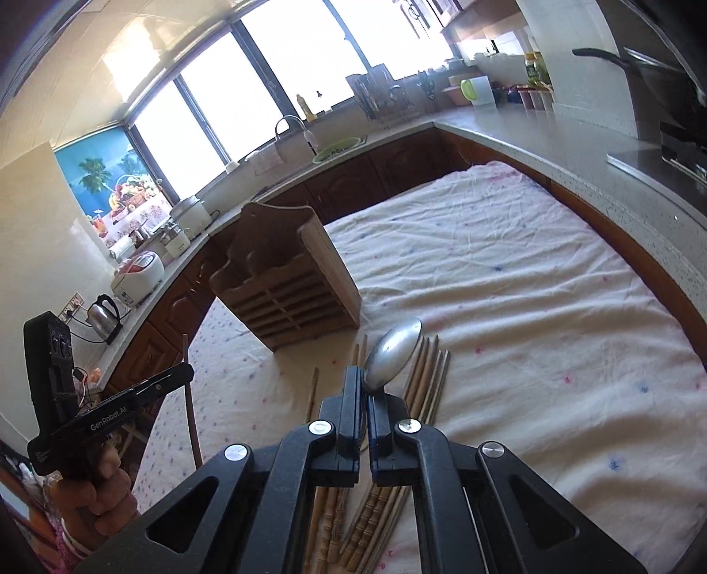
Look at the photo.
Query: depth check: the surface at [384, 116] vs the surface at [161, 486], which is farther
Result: surface at [384, 116]
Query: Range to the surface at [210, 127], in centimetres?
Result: 163
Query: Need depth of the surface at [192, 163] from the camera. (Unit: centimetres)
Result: 181
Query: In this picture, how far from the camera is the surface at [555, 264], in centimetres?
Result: 25
